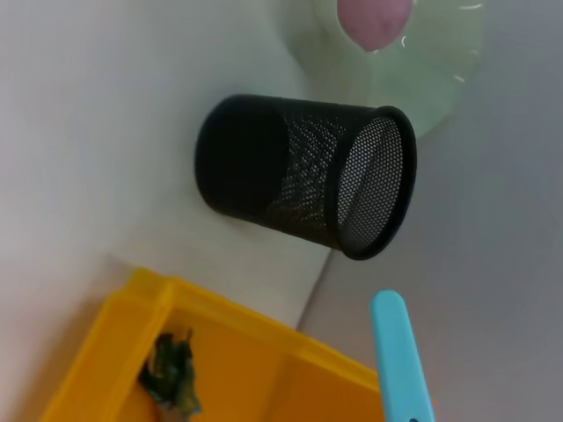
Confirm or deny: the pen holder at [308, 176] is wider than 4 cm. yes
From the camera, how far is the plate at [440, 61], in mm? about 443 mm
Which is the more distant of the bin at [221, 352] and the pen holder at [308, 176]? the bin
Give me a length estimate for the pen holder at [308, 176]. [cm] about 12.8 cm
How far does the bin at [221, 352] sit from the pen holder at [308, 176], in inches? about 6.5 in
